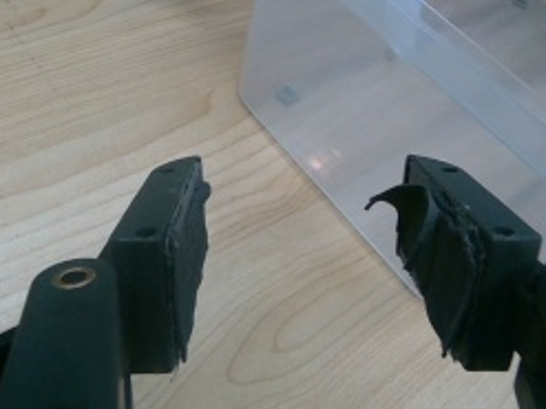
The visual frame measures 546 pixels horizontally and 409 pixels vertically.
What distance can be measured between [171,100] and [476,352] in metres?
0.20

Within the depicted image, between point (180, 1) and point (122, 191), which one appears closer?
point (122, 191)

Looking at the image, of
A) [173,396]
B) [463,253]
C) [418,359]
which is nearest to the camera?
[463,253]

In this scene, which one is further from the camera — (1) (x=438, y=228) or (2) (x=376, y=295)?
(2) (x=376, y=295)

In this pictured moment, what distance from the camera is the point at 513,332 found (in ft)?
0.26

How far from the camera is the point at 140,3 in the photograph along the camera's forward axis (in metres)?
0.29

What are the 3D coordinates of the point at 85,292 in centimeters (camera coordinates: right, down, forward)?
(-2.7, 1.3, 7.0)

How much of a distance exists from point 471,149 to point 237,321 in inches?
4.19

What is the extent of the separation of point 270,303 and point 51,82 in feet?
0.51

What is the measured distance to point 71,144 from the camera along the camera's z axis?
0.719 ft

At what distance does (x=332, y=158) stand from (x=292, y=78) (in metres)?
0.04

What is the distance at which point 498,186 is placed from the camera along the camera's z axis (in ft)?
0.51

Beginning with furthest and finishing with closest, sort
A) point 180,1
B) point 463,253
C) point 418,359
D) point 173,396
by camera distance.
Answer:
1. point 180,1
2. point 418,359
3. point 173,396
4. point 463,253

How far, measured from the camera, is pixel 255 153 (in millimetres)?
240

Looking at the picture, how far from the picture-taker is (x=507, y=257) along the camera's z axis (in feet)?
0.26

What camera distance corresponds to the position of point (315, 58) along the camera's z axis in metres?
0.20

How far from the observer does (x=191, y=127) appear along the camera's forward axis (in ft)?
0.79

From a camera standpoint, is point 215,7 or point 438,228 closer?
point 438,228

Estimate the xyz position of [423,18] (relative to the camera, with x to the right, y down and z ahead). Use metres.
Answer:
(0.047, -0.058, 0.148)

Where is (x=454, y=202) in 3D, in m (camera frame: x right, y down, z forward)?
(0.034, 0.000, 0.091)

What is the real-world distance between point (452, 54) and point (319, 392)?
0.13m

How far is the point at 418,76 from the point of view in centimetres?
16.1

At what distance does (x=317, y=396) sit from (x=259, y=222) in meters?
0.08
